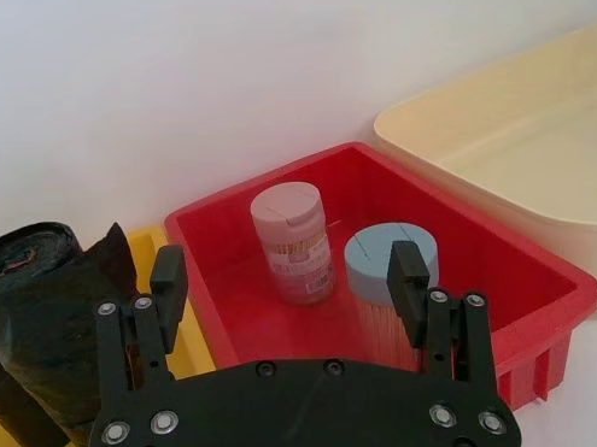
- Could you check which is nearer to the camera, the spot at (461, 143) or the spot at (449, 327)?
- That's the spot at (449, 327).
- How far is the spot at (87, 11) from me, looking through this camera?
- About 31.2 cm from the camera.
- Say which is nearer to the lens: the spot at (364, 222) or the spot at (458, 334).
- The spot at (458, 334) sits closer.
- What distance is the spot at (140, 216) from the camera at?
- Looks like 38.1 cm.
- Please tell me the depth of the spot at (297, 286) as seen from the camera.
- 36.3 cm or so.
